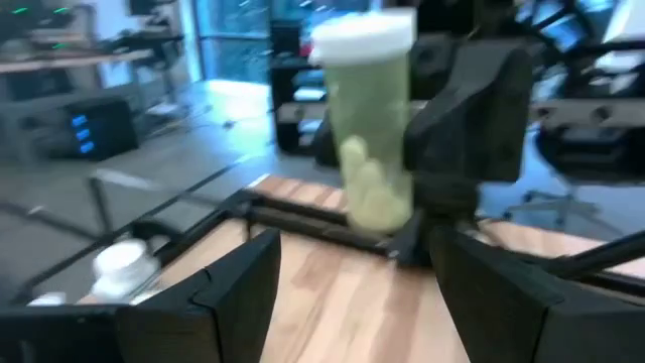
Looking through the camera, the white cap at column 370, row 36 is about three inches away.
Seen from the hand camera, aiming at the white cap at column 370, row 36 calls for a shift up.
